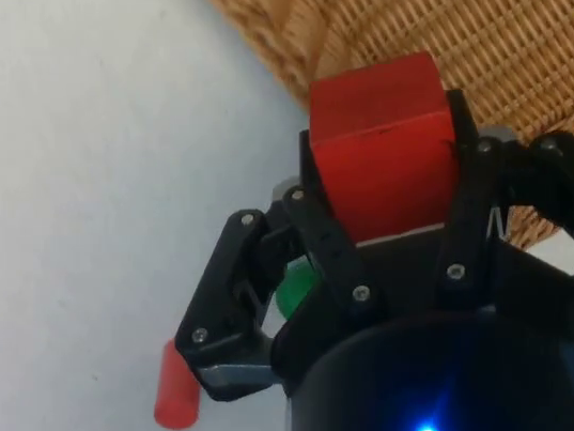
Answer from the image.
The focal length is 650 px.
(1) What depth does the camera see point (282,24) at (cm)? Leave out the unit.
Solution: 32.1
(2) What depth would a depth sensor at the camera report for point (177,151) (cm)? Leave out the unit.
Solution: 40.3
(3) How far does the camera sit from point (43,133) (cm)? Leave out the unit.
Solution: 39.3
